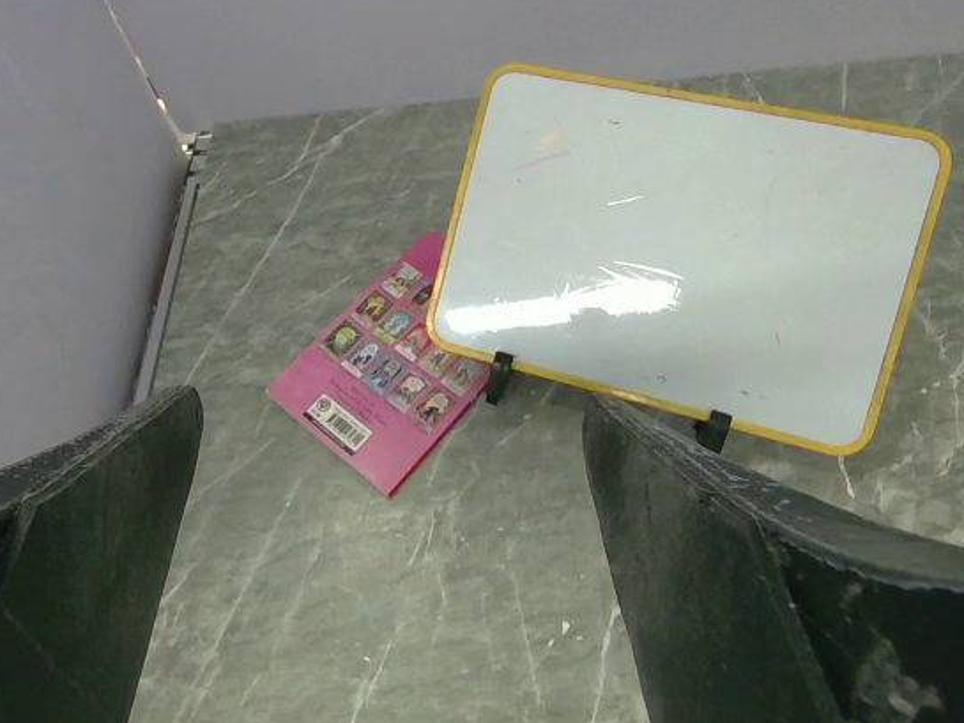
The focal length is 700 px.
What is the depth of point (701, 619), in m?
0.090
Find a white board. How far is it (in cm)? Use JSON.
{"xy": [690, 253], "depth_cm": 46.2}
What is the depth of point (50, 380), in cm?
49.3
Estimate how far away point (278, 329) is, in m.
0.576
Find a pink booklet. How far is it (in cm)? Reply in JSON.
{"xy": [375, 389], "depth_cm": 52.6}
